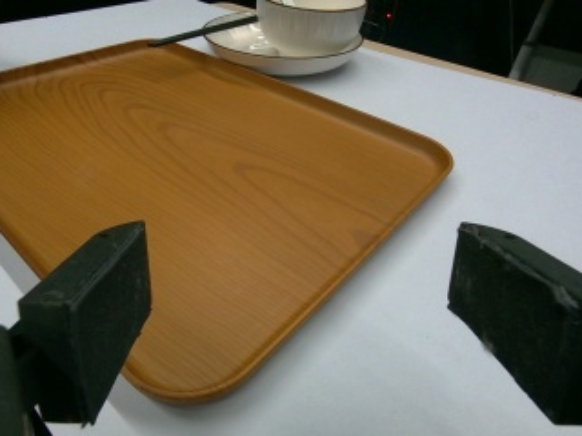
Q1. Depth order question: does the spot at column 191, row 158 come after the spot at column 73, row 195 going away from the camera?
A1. yes

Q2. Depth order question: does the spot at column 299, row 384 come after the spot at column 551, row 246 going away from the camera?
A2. no

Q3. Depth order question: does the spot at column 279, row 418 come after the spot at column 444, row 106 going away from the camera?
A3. no

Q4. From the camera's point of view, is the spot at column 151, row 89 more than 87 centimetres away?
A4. no

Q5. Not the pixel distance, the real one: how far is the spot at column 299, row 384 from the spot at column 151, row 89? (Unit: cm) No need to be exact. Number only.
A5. 31

